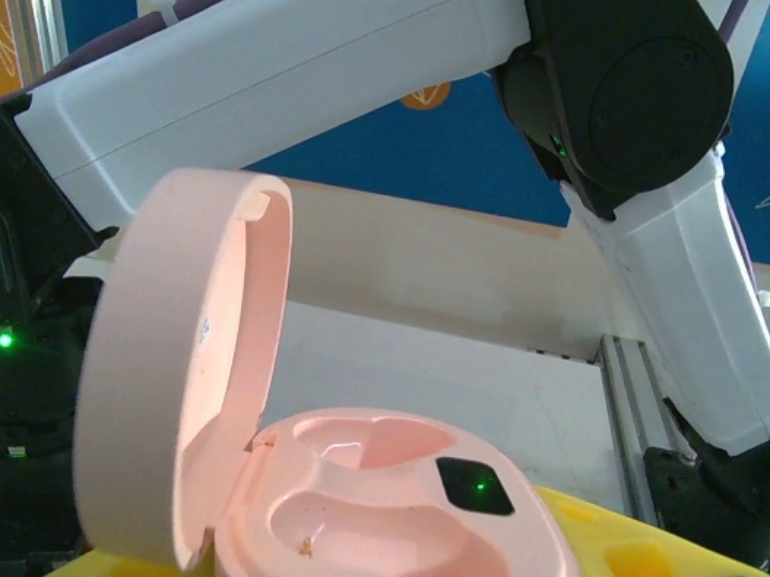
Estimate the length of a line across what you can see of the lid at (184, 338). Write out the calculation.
Actual size ≈ 4.6 cm
Opposite edges: (134, 556), (223, 172)
Size in pixels = sqrt((223 - 134)^2 + (556 - 172)^2) = 394 px
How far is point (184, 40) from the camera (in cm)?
19.3
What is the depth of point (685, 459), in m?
0.509
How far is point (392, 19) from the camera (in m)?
0.197
